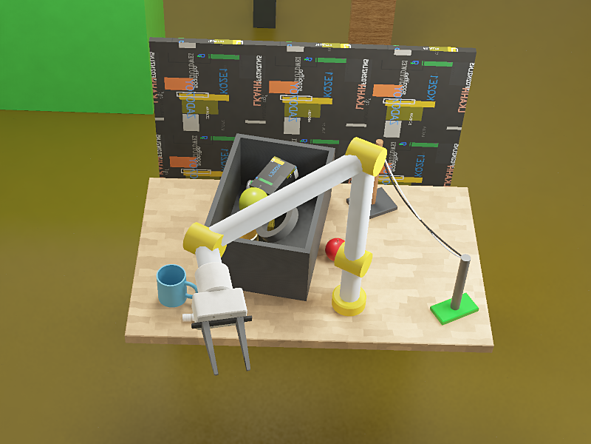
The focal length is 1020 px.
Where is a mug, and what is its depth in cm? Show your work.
Position in the image: (173, 286)
Endpoints: (159, 269), (184, 302)
Size in the image = √((184 - 159)² + (302 - 269)²) = 41 px
True size ≈ 9.7 cm
Distance = focal length × true size / size in the image = 1020 × 9.7 / 41 = 241.3 cm
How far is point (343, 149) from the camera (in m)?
3.029
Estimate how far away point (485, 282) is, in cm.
356.1
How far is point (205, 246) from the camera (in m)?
2.060
